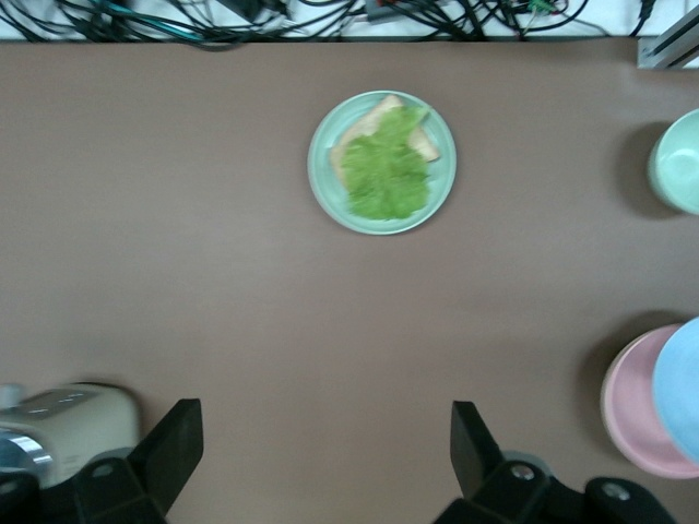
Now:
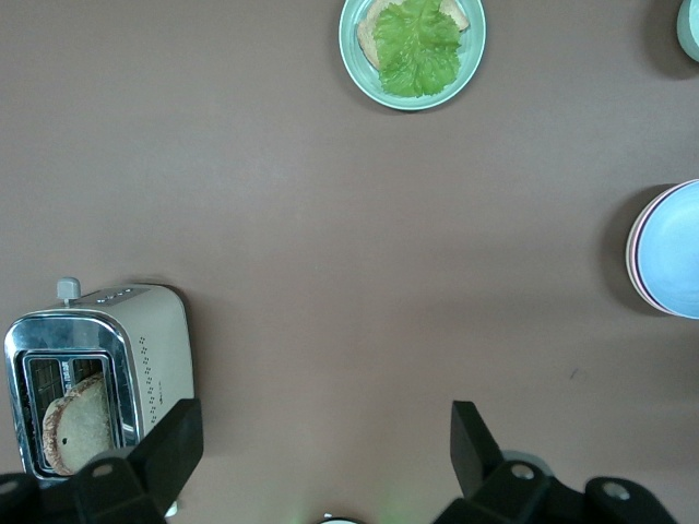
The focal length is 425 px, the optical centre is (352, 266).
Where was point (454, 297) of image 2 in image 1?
[416, 427]
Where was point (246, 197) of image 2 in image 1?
[210, 305]
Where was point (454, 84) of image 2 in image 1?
[424, 210]
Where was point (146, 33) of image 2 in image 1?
[134, 144]
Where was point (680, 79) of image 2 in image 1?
[657, 220]
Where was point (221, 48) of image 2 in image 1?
[200, 162]
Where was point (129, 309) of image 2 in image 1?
[66, 422]
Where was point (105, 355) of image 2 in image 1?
hidden
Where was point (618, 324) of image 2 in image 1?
[597, 474]
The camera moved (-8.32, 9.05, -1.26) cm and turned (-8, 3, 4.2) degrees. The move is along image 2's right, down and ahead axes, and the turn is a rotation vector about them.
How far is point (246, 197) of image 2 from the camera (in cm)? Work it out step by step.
Match in image 1: (210, 305)
Lens distortion: small
Without the rotation = (210, 305) rotated by (8, -3, -4.2) degrees = (187, 257)
Disparity in y = 257 - 197 = 60 px
Pixels from centre = 257 - 266 = -9 px
Depth = (focal length × move down - pixels from centre × move ahead) / disparity = (425 × 9.05 - (-9) × (-1.26)) / 60 = (3846.25 - 11.34) / 60 = 3834.91 / 60 = 63.9 cm
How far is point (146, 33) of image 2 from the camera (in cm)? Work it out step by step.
Match in image 1: (134, 144)
Lens distortion: small
Without the rotation = (134, 144) rotated by (8, -3, -4.2) degrees = (82, 91)
Disparity in x = 82 - 146 = -64 px
Pixels from centre = 82 - 352 = -270 px
Depth = (focal length × move right - pixels from centre × move ahead) / disparity = (425 × (-8.32) - (-270) × (-1.26)) / (-64) = (-3536 - 340.2) / (-64) = -3876.2 / (-64) = 60.6 cm
